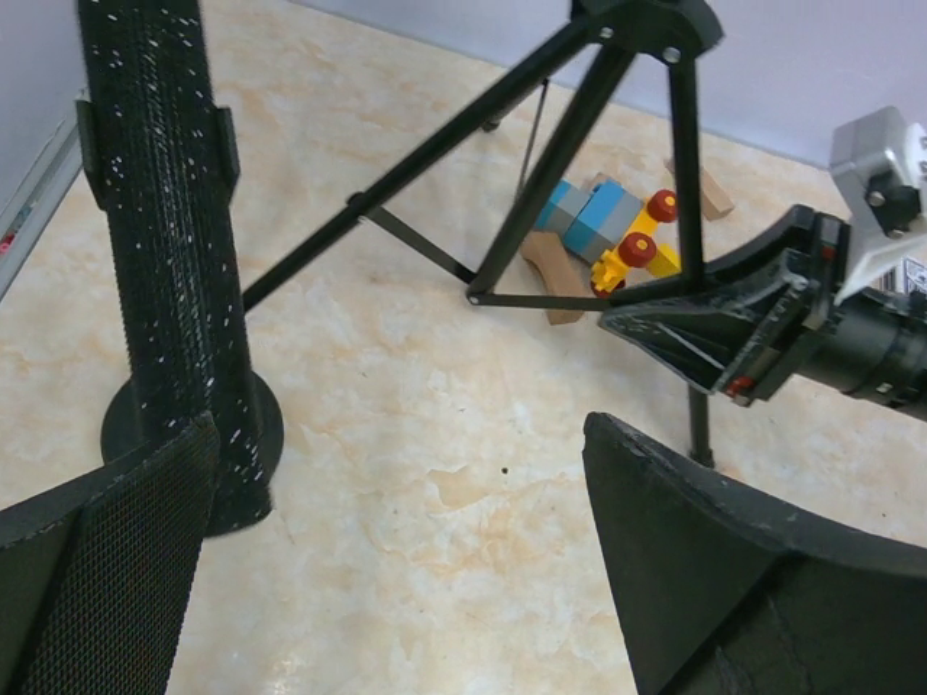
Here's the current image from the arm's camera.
The tripod leg at (559, 49) is fixed. To meet it, should the wooden block at (542, 249) go farther from the camera or closer to the camera? Reply with one of those two words. closer
Please indicate whether the wooden block at (542, 249) is to the right or left of the gripper jaws in the image. right
In the camera image, which side of the tripod leg at (559, 49) is the hand on: right or left? left
